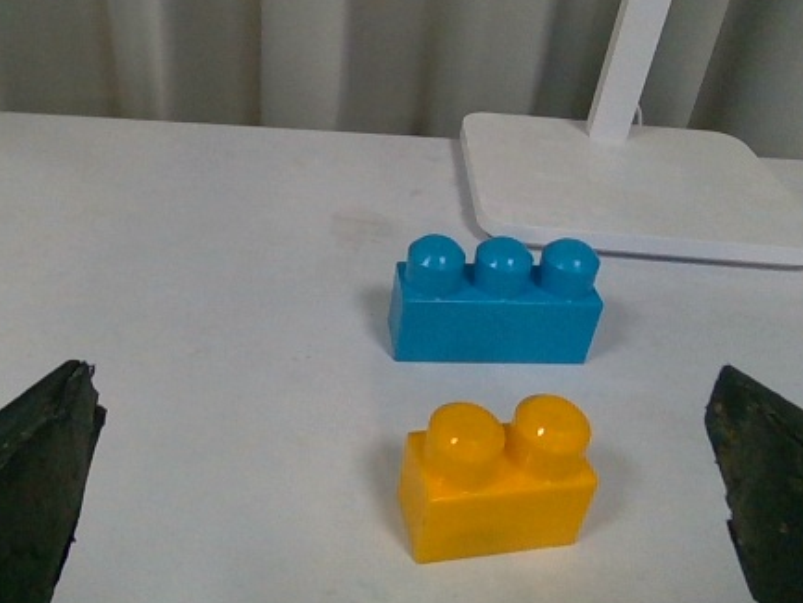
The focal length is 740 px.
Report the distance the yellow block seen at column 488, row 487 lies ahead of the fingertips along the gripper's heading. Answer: 4.0 inches.
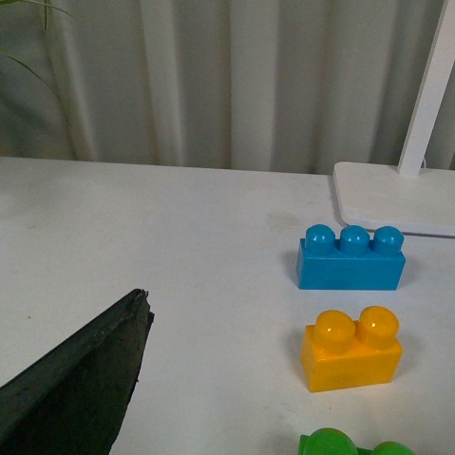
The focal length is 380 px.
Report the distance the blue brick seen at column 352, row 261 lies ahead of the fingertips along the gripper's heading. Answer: 8.3 inches.
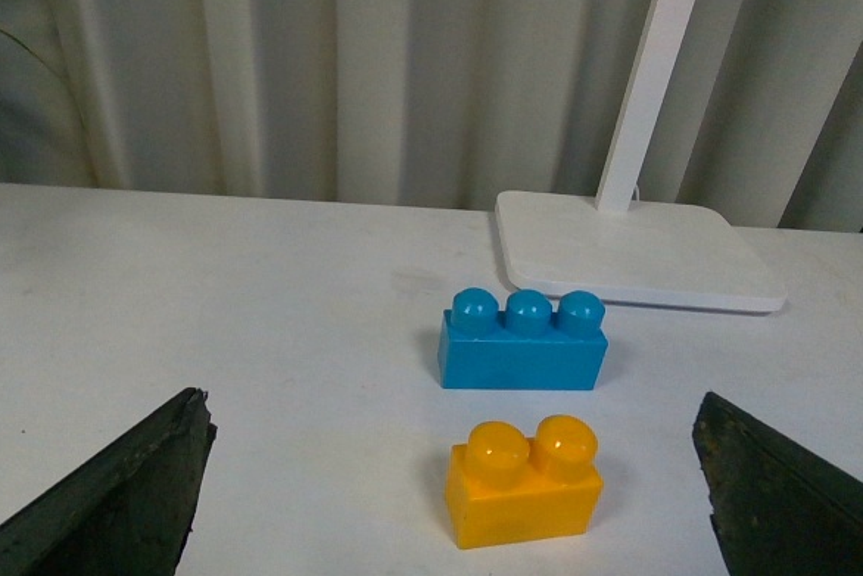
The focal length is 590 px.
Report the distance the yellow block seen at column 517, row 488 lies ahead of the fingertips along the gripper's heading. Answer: 4.1 inches.
